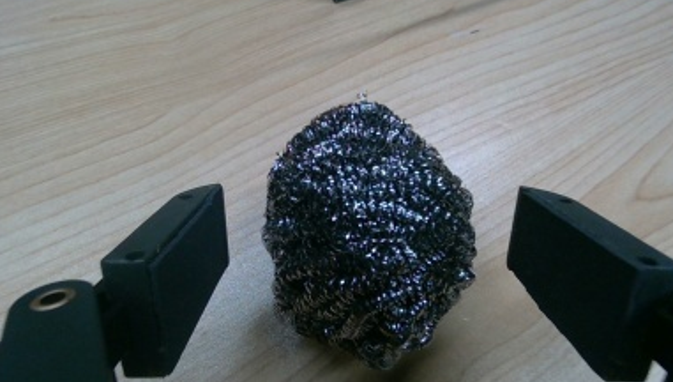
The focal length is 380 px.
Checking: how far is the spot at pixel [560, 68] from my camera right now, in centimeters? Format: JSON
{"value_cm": 18.3}
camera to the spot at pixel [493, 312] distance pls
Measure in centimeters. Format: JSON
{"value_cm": 12.1}
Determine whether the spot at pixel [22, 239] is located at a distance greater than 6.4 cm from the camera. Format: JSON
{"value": true}
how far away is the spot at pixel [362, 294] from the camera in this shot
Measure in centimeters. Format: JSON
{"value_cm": 8.0}
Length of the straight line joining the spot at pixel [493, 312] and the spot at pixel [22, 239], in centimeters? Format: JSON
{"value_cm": 16.1}
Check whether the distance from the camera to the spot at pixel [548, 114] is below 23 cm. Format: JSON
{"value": true}
